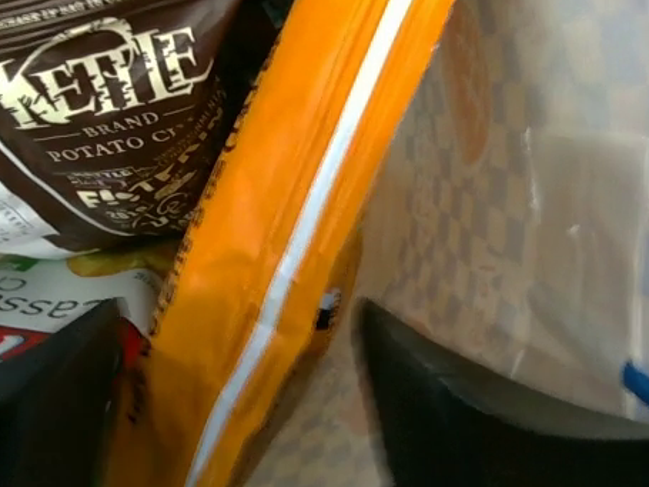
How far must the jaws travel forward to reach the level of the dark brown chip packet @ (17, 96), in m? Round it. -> 0.03m more.
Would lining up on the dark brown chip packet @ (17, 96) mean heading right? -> No
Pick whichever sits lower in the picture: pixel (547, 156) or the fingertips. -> The fingertips are lower in the picture.
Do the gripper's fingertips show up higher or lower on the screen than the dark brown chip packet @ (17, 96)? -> In the image, the gripper's fingertips appear lower than the dark brown chip packet @ (17, 96).
